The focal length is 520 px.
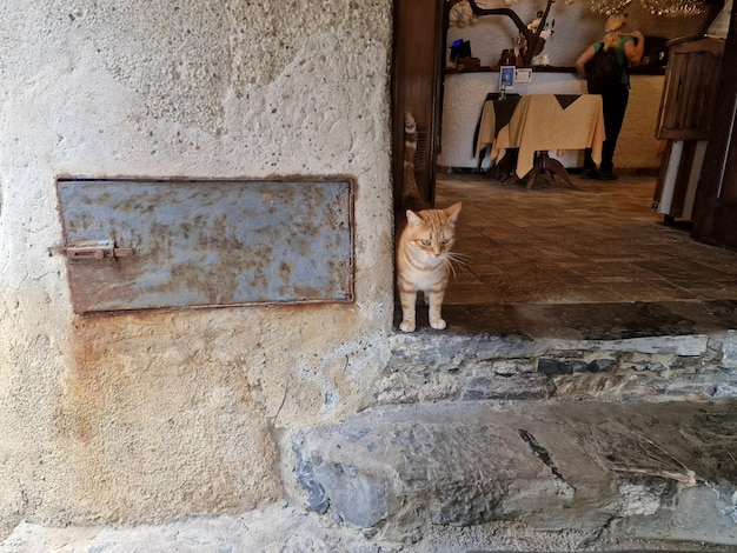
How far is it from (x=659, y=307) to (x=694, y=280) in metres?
0.47

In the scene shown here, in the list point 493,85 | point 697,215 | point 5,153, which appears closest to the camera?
point 5,153

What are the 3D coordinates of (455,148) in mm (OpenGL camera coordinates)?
(1102, 1626, -6559)

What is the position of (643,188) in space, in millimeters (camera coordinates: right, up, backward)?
(2835, 904, -5312)

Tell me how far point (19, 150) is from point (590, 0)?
266 inches

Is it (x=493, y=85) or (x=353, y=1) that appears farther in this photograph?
(x=493, y=85)

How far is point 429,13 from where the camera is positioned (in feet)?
7.38

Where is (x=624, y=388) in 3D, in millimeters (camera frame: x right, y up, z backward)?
(873, -383, -1756)

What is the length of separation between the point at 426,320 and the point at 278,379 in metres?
0.54

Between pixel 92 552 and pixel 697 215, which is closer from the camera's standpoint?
pixel 92 552

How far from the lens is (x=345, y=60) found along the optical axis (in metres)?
1.45

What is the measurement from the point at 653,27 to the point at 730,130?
15.0 feet

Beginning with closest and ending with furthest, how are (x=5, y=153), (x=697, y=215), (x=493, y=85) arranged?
(x=5, y=153) → (x=697, y=215) → (x=493, y=85)

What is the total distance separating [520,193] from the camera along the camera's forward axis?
4.91 metres

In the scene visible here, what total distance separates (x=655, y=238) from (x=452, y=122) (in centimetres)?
388

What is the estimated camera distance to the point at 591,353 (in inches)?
66.7

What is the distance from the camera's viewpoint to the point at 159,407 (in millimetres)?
1629

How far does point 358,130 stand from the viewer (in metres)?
1.50

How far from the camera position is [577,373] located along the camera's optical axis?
1.72m

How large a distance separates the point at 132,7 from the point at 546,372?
163cm

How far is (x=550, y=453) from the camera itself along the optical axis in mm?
1509

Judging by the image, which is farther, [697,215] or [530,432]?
[697,215]

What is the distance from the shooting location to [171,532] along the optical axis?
5.49 ft
